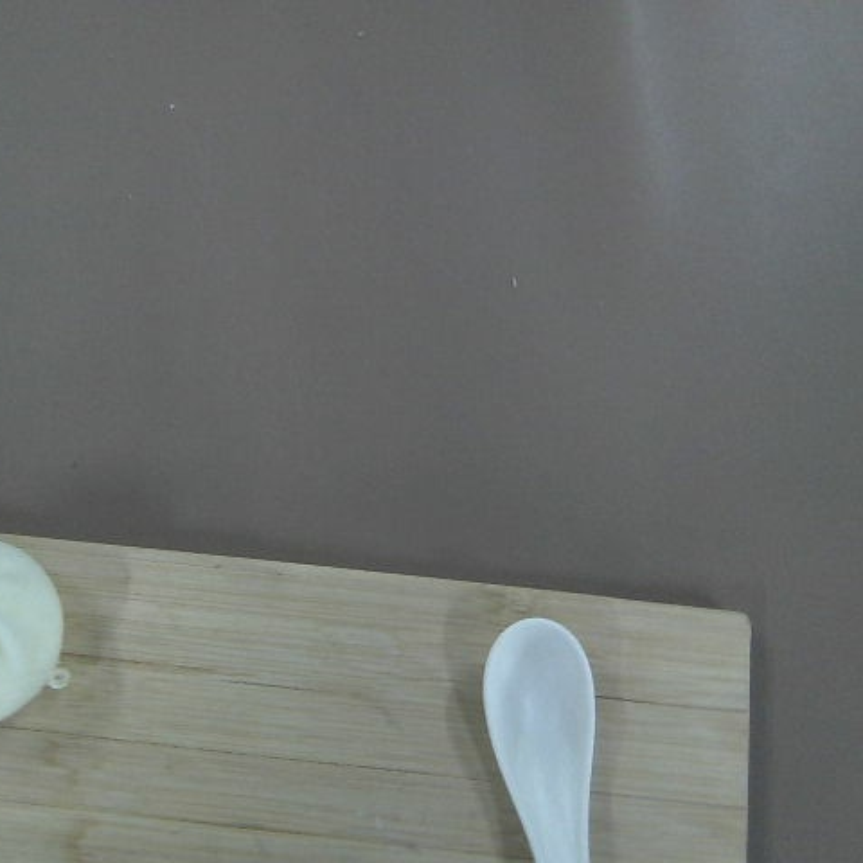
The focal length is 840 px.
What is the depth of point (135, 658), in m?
0.281
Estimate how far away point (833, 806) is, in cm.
29.4
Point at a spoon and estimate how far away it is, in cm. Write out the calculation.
Position in the image: (538, 675)
Endpoints: (491, 740), (594, 740)
Size in pixels = 594 - 491 = 103 px
True size ≈ 3.3 cm
Distance from the camera = focal length · true size / size in pixels = 840 · 3.3 / 103 = 26.9 cm
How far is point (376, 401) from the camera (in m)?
0.320
